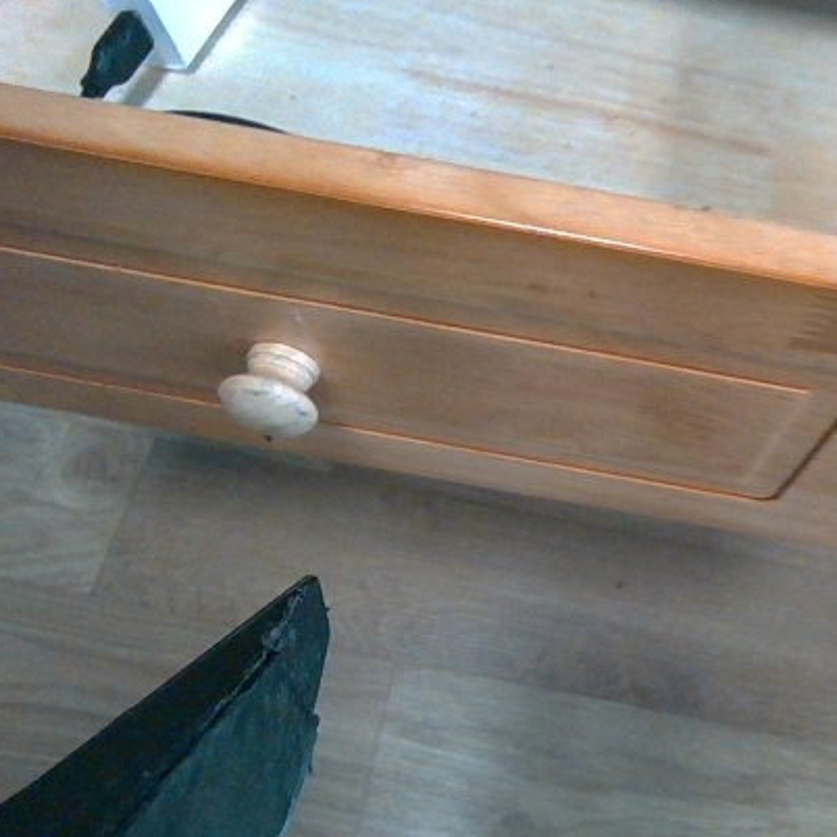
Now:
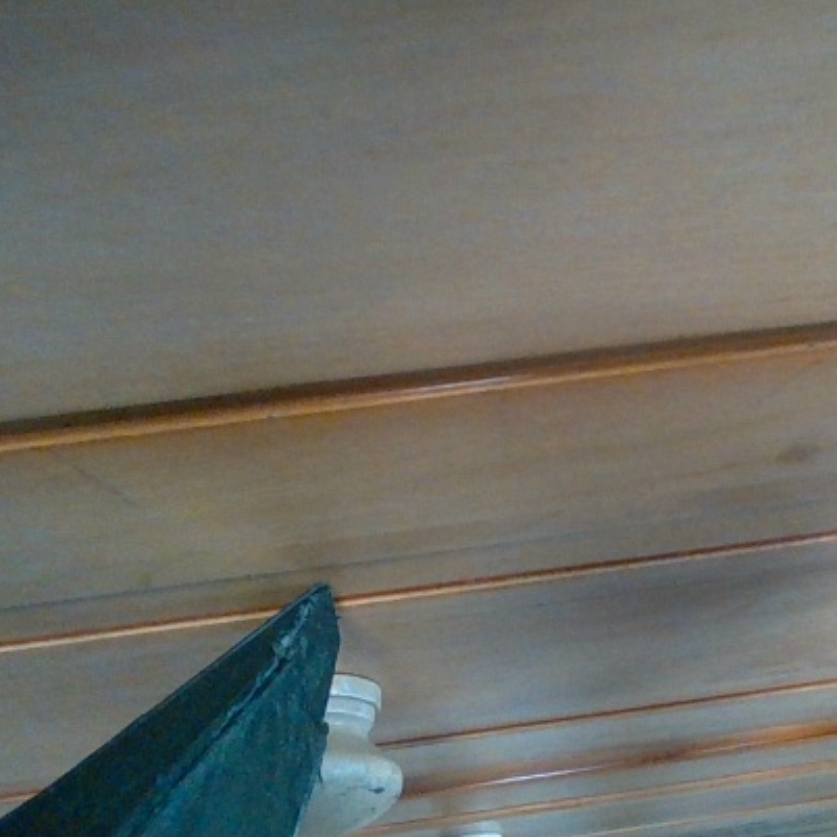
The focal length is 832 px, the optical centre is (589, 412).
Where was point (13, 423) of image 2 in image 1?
out of view
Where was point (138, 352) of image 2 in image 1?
out of view
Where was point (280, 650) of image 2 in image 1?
on the gripper
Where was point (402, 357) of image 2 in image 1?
out of view
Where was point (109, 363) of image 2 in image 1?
out of view
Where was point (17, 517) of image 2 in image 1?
out of view
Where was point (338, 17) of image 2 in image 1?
out of view
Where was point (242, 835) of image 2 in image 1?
on the gripper
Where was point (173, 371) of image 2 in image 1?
out of view
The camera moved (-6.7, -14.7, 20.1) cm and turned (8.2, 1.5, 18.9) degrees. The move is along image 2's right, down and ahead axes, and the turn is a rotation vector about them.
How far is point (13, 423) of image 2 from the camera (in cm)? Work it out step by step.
Same point in image 1: out of view, so can't triangulate
Depth ≈ 6.7 cm
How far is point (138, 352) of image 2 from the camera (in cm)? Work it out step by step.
Same point in image 1: out of view, so can't triangulate
Depth ≈ 6.3 cm
